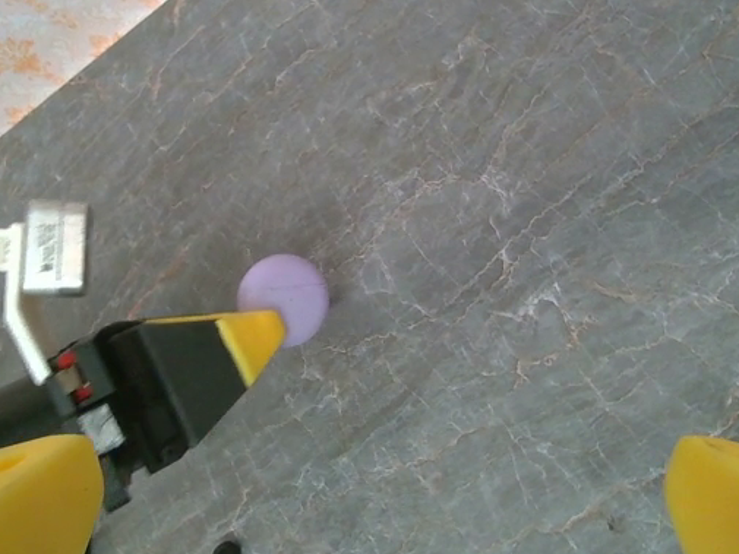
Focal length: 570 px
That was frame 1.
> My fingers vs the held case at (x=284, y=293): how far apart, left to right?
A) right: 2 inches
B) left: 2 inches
B
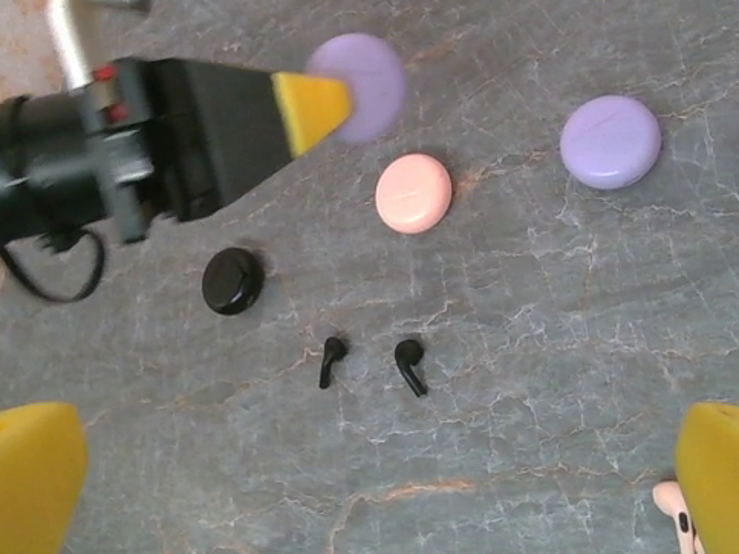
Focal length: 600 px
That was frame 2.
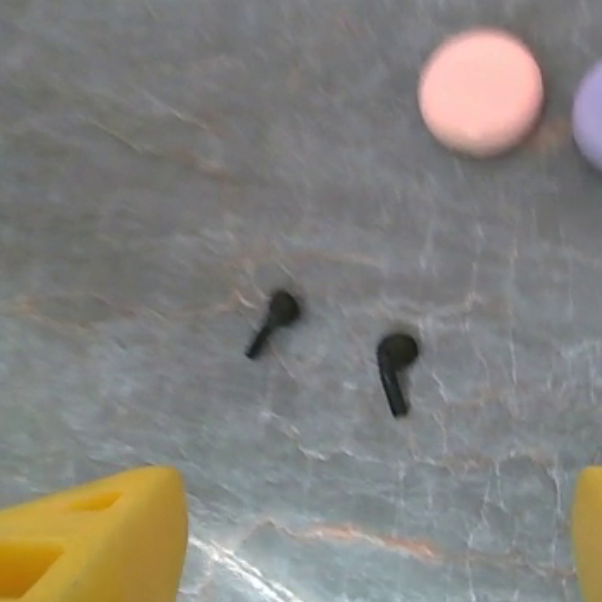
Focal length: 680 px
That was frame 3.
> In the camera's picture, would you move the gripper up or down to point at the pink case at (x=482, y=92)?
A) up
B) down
A
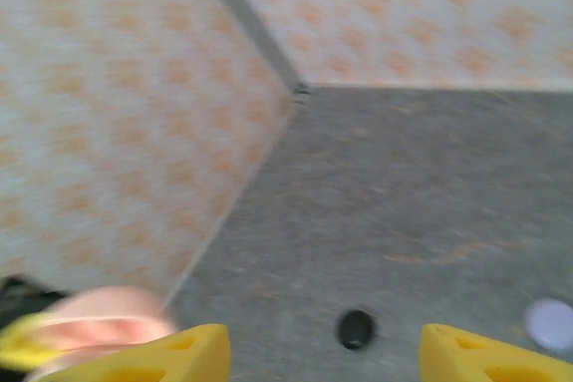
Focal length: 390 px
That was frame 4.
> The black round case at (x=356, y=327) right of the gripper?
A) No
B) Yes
B
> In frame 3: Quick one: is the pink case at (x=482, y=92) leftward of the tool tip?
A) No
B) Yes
A
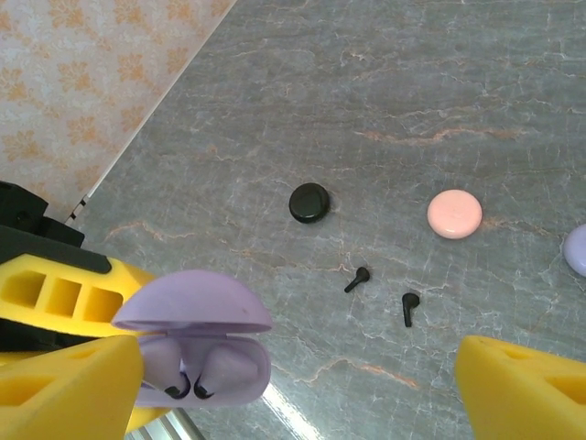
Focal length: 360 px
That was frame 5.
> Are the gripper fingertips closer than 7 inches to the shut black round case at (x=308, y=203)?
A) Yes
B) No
B
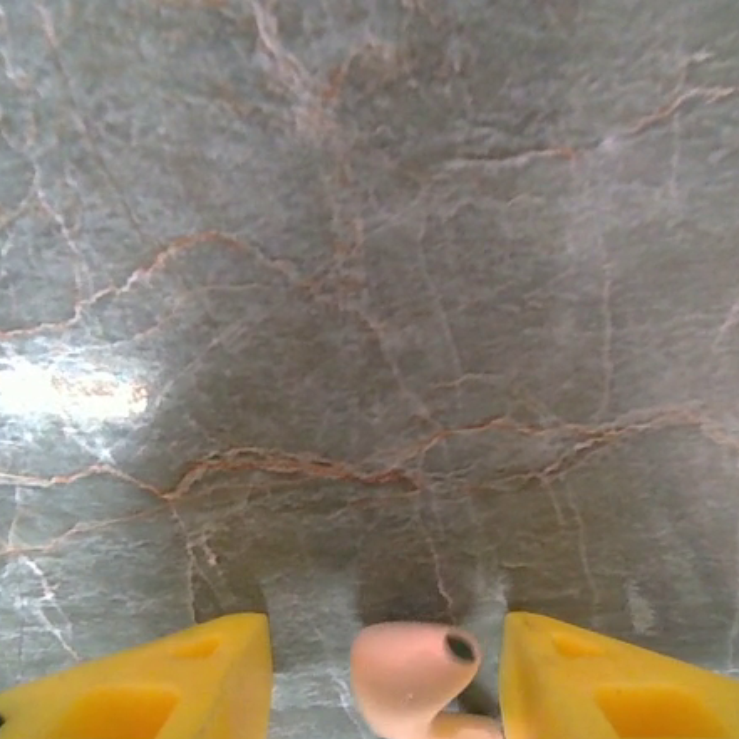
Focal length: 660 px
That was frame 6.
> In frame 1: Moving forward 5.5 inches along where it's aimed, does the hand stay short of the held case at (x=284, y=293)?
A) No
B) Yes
B
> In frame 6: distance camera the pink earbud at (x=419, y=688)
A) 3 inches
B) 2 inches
A
